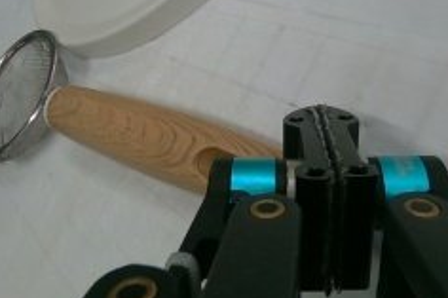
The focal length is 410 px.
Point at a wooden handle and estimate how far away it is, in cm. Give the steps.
Pixel: (168, 143)
Edge pixels: (147, 173), (170, 110)
Span in pixels = √((170 - 147)² + (173 - 110)²) = 67 px
True span ≈ 2.2 cm
Depth = focal length × true span / span in pixels = 410 × 2.2 / 67 = 13.5 cm
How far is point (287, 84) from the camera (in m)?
0.129
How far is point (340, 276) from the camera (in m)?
0.074
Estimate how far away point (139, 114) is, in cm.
14.2
